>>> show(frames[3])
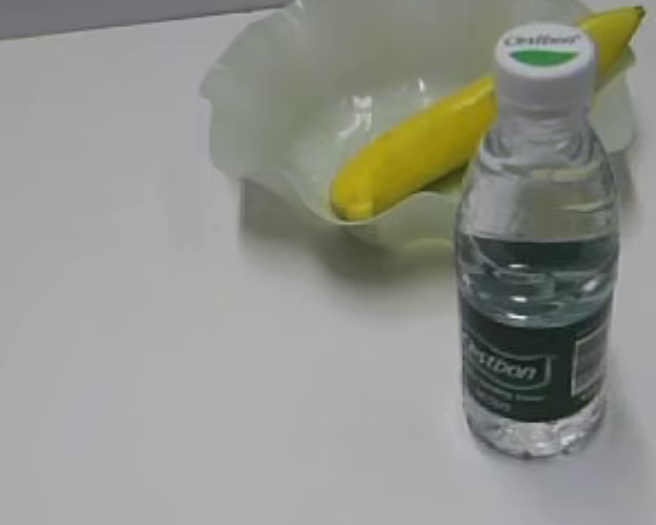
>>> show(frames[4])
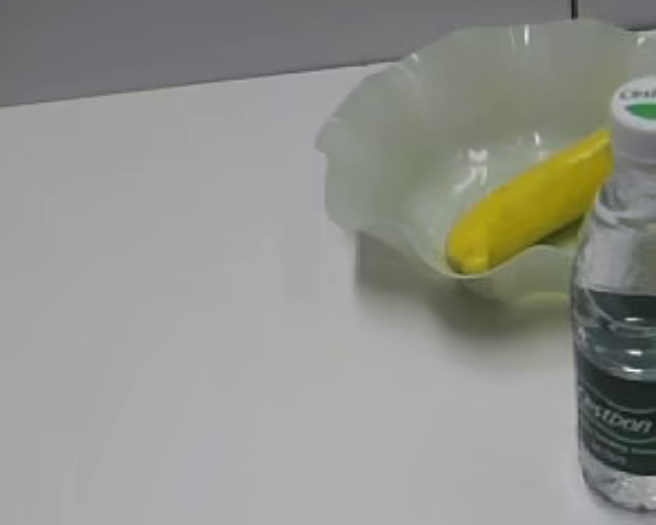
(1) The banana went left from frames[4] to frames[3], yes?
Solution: yes
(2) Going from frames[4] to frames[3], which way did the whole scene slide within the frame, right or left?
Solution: left
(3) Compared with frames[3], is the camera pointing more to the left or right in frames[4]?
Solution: left
